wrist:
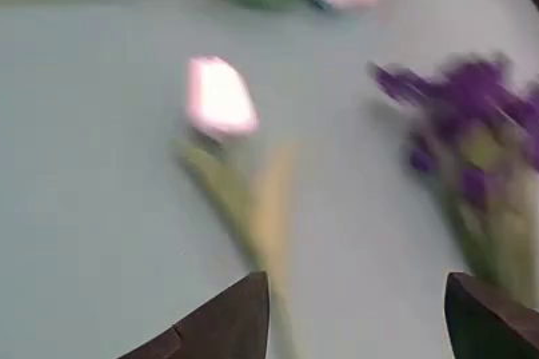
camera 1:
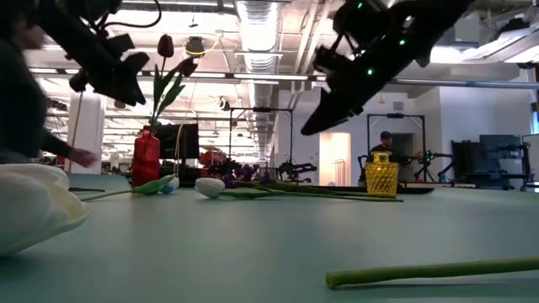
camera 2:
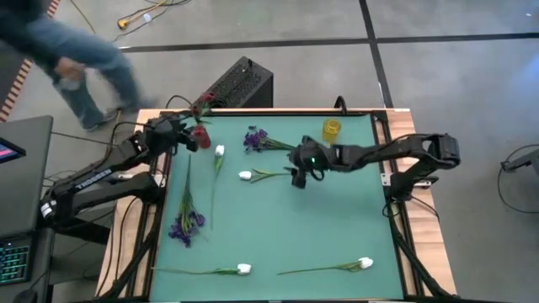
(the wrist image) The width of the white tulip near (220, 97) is 1.4 inches.
